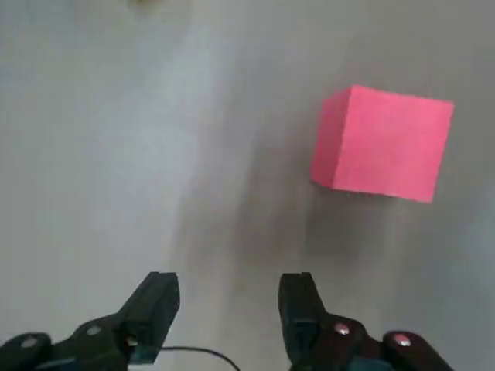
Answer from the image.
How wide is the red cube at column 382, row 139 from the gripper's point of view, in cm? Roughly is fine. The red cube at column 382, row 139: about 8 centimetres.
